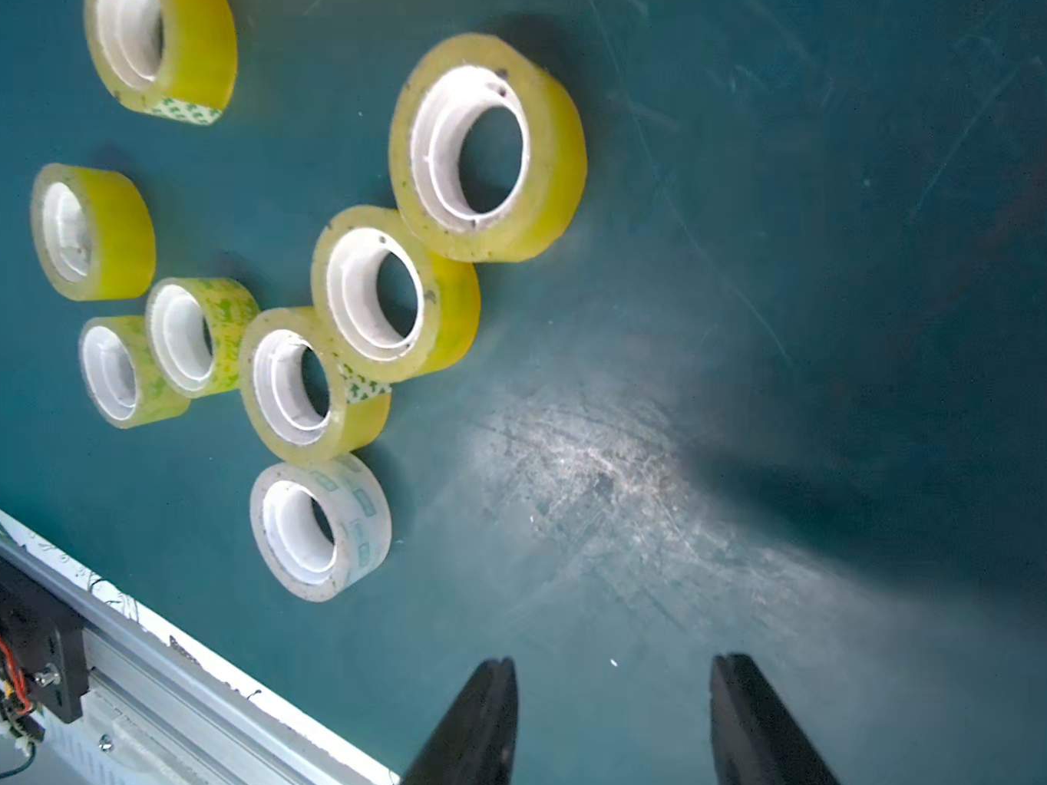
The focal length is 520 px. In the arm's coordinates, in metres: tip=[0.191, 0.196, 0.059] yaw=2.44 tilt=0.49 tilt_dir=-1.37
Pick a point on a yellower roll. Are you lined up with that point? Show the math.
Yellower roll: at (369, 232)
Going straight down, the gripper lands at: (675, 577)
Offset right in the image: about -0.087 m
Offset up in the image: about 0.087 m
Image right, in the arm's axes = (cos(yaw), sin(yaw)) = (cos(2.44), sin(2.44)) = (-0.764, 0.645)
Image up, in the arm's axes = (-sin(yaw), cos(yaw)) = (-0.645, -0.764)
Move = offset right * image right + offset up * image up = -0.087 * (-0.764, 0.645) + 0.087 * (-0.645, -0.764) = (0.010, -0.123) m
Goal = tip + move = (0.191, 0.196) + (0.010, -0.123) = (0.201, 0.073) m
Length of the move = sqrt(0.010^2 + (-0.123)^2) = 0.123 m
Lined up (within 0.02 m)? 0.123 >= 0.02, so no
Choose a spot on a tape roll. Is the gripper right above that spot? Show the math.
Tape roll: at (472, 76)
Going straight down, the gripper lands at: (675, 577)
Offset right in the image: about -0.050 m
Offset up in the image: about 0.120 m
Image right, in the arm's axes = (cos(yaw), sin(yaw)) = (cos(2.44), sin(2.44)) = (-0.764, 0.645)
Image up, in the arm's axes = (-sin(yaw), cos(yaw)) = (-0.645, -0.764)
Move = offset right * image right + offset up * image up = -0.050 * (-0.764, 0.645) + 0.120 * (-0.645, -0.764) = (-0.039, -0.124) m
Goal = tip + move = (0.191, 0.196) + (-0.039, -0.124) = (0.152, 0.072) m
Length of the move = sqrt((-0.039)^2 + (-0.124)^2) = 0.130 m
Lined up (within 0.02 m)? 0.130 >= 0.02, so no
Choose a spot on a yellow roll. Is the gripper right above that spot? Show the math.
Yellow roll: at (303, 434)
Going straight down, the gripper lands at: (675, 577)
Offset right in the image: about -0.121 m
Offset up in the image: about 0.030 m
Image right, in the arm's axes = (cos(yaw), sin(yaw)) = (cos(2.44), sin(2.44)) = (-0.764, 0.645)
Image up, in the arm's axes = (-sin(yaw), cos(yaw)) = (-0.645, -0.764)
Move = offset right * image right + offset up * image up = -0.121 * (-0.764, 0.645) + 0.030 * (-0.645, -0.764) = (0.073, -0.101) m
Goal = tip + move = (0.191, 0.196) + (0.073, -0.101) = (0.264, 0.095) m
Length of the move = sqrt(0.073^2 + (-0.101)^2) = 0.125 m
Lined up (within 0.02 m)? 0.125 >= 0.02, so no
